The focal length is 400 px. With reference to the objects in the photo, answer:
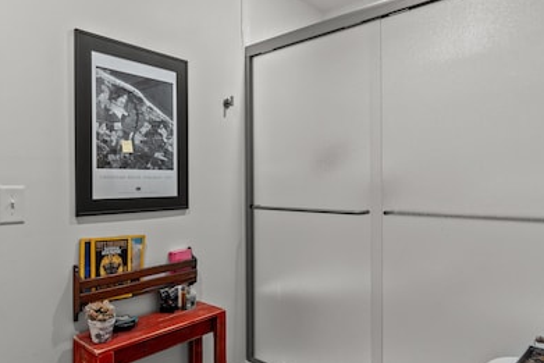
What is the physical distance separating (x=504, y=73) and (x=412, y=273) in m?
0.83

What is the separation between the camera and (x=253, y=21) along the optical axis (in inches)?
97.9

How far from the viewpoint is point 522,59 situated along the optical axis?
156cm

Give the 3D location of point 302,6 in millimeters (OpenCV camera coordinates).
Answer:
(193, -1256, 2961)

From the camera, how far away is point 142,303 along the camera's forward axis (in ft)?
5.91

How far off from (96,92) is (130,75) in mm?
194

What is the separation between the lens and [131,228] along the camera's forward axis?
5.74ft

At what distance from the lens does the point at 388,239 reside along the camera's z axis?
1.84m

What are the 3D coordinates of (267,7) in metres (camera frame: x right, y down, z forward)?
(-0.05, -1.11, 2.61)

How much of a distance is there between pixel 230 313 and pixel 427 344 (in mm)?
1022

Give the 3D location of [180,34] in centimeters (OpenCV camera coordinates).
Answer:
(-48, -75, 200)

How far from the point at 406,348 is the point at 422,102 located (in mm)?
1034

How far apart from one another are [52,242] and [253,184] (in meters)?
1.21

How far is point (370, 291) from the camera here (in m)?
1.89

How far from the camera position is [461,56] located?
167cm

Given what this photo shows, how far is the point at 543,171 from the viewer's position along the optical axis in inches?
60.1

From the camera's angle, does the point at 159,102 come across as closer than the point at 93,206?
No

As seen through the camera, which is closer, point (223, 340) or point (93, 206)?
point (93, 206)

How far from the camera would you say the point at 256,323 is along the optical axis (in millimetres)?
2350

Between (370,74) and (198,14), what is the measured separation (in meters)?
0.94

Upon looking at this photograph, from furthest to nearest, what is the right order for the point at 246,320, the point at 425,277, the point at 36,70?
1. the point at 246,320
2. the point at 425,277
3. the point at 36,70

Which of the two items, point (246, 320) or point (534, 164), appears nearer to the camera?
point (534, 164)

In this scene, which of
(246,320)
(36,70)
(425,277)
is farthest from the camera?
(246,320)
